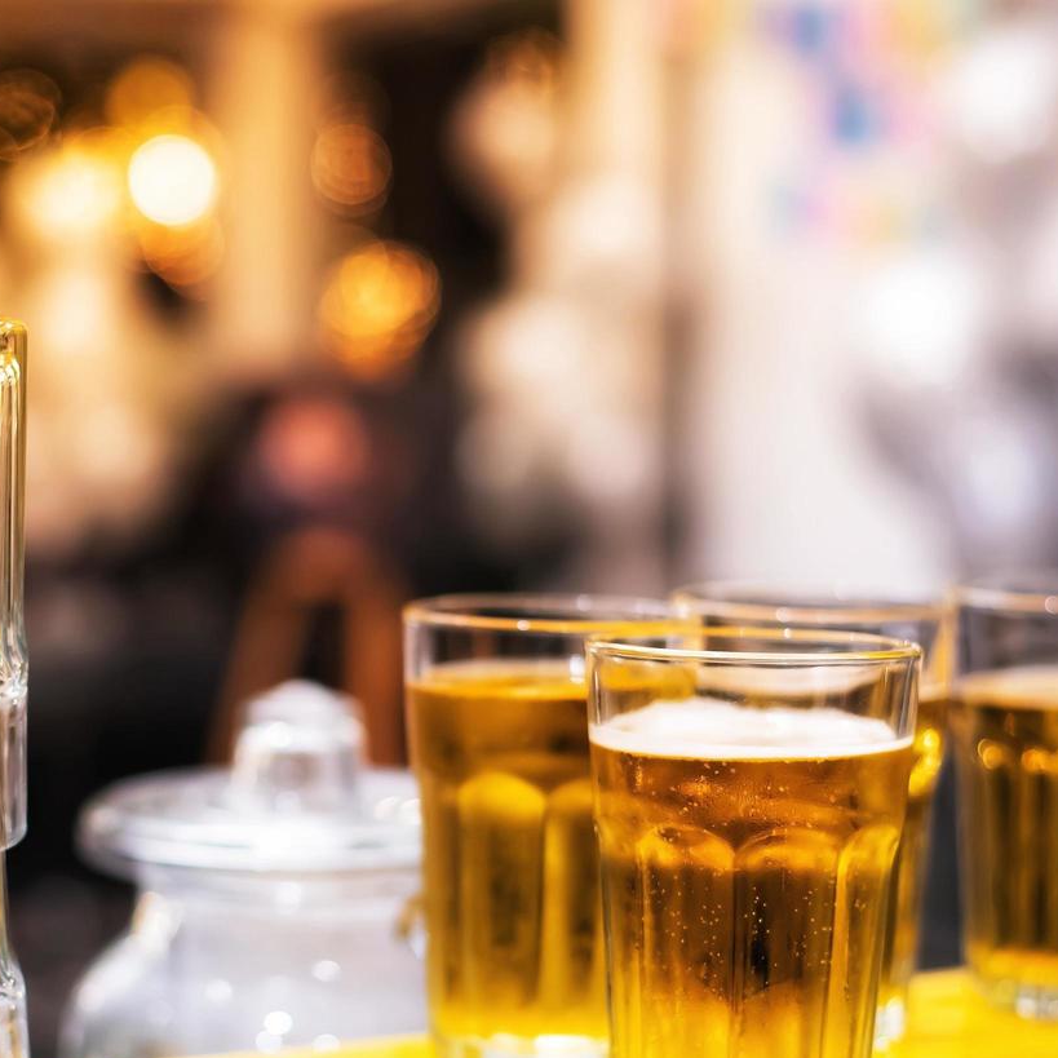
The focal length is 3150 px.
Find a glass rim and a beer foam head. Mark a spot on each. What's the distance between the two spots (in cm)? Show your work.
Glass rim: pixel (786, 658), depth ≈ 75.8 cm
Beer foam head: pixel (744, 730), depth ≈ 77.0 cm
Difference in the image plane ≈ 2.0 cm
Depth difference = 77.0 - 75.8 = 1.2 cm
Straight-line distance = √(difference in the image plane² + depth difference²) = √(2.0² + 1.2²) = 2.3 cm
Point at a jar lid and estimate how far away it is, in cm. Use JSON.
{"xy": [264, 802], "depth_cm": 110.2}
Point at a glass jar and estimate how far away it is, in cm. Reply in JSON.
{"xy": [256, 895], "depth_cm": 105.1}
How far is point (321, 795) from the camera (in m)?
1.103
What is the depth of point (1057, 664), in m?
0.945
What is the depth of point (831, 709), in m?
0.766
